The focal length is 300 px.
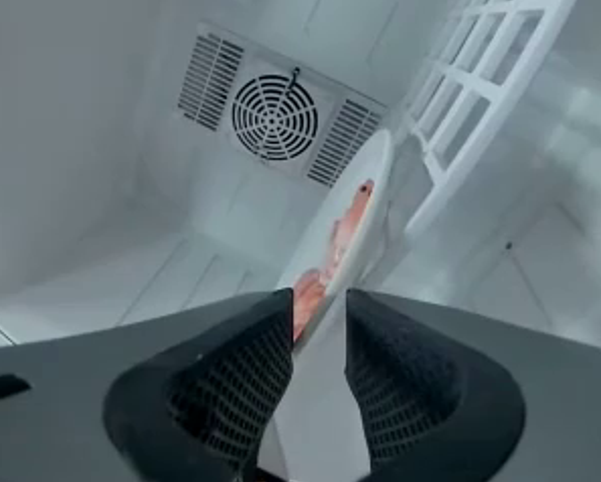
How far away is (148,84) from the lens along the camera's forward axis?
0.259 metres

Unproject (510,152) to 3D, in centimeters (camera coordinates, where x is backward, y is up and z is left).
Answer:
(-23.7, 7.0, -19.3)

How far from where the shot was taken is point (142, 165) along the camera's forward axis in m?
0.323

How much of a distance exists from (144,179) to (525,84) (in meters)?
0.366

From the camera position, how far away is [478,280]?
0.289 m

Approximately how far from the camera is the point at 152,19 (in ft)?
0.677

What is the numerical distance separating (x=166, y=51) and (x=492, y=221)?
1.197 feet

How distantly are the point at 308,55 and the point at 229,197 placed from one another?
171 mm

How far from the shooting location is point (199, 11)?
0.691 feet

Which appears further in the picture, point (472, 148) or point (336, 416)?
point (336, 416)

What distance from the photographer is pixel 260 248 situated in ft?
1.183

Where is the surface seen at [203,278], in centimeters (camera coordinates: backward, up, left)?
(-32.9, -4.2, 10.2)

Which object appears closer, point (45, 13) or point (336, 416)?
point (45, 13)

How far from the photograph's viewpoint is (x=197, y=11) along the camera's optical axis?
211 mm

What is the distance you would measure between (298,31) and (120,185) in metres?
0.255

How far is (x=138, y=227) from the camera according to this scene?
329 mm

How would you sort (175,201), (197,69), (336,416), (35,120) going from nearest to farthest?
(35,120) < (197,69) < (336,416) < (175,201)
